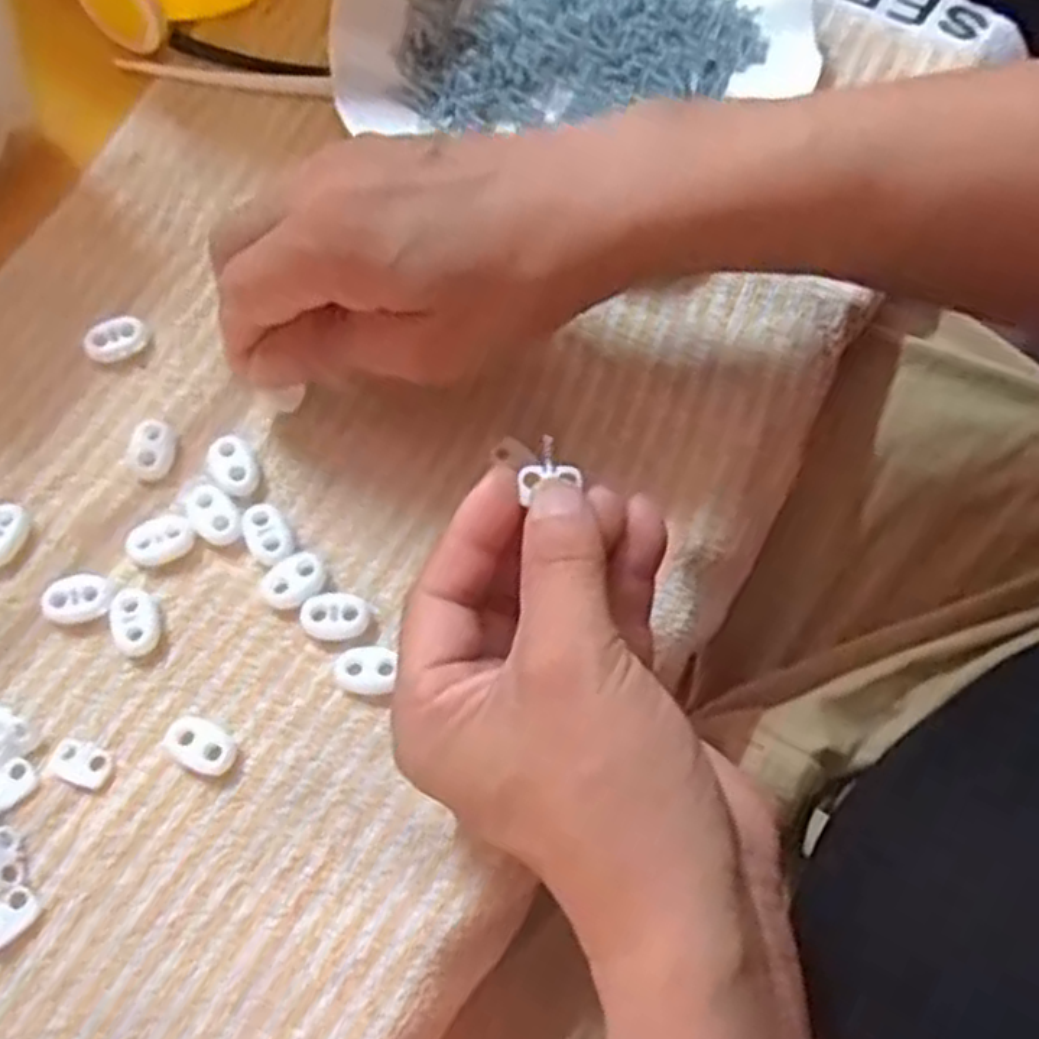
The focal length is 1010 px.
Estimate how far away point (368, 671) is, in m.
0.32
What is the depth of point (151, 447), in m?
0.35
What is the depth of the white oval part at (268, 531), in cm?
34.1
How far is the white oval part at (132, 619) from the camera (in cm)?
33.1
